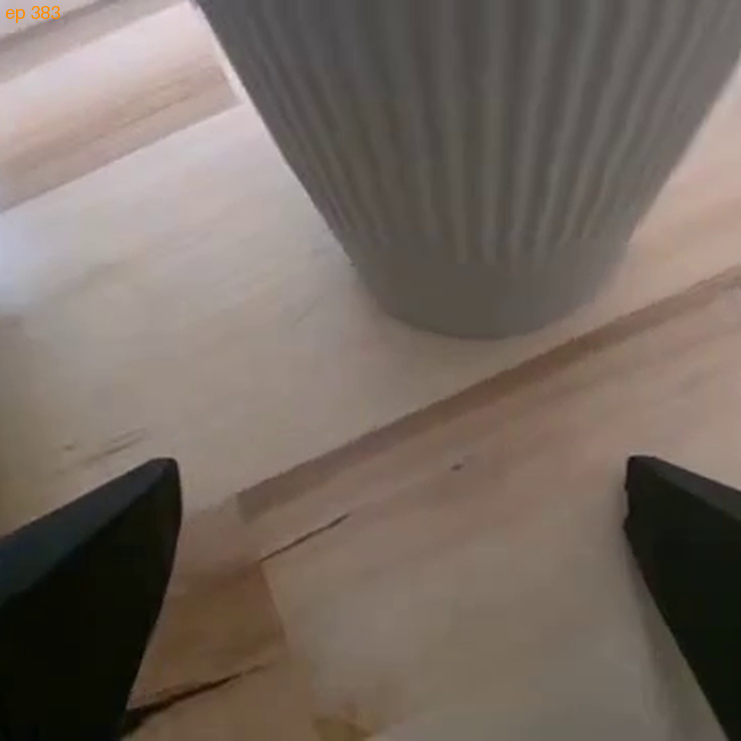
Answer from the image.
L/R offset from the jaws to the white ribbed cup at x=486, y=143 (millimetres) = right 4
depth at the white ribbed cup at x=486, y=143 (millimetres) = 68
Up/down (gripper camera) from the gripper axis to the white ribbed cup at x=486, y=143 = up
